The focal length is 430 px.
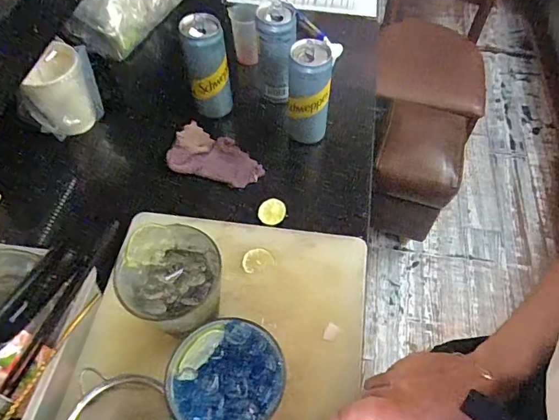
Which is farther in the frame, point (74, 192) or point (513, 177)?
point (513, 177)

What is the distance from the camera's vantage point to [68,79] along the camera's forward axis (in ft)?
1.90

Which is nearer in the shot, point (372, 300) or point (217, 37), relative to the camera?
point (217, 37)

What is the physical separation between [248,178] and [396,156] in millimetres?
616

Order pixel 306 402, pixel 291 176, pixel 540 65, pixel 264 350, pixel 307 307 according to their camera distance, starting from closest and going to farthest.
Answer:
pixel 264 350, pixel 306 402, pixel 307 307, pixel 291 176, pixel 540 65

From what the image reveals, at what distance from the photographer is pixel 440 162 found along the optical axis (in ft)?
3.66

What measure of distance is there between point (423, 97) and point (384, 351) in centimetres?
75.5

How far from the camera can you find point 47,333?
18.57 inches

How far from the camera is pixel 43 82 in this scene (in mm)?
586

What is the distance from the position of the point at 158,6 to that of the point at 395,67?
0.65 metres

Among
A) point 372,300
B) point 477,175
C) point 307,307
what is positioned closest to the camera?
point 307,307

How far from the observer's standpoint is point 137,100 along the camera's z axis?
2.462 feet

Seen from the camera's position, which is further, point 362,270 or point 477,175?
point 477,175

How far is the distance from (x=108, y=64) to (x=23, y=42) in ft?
0.39

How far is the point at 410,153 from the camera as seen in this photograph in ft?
3.64

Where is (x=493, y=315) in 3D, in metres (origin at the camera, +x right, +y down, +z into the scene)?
(0.680, 0.335, 1.330)

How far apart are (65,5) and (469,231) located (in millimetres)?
1354

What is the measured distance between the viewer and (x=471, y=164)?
1.66m

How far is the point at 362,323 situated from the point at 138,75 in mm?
563

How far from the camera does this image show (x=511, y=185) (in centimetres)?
164.5

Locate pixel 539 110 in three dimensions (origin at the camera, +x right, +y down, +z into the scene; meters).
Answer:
(1.139, -0.435, 1.818)

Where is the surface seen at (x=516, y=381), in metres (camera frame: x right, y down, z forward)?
(0.200, 0.145, 0.352)

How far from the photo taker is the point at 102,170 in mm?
718
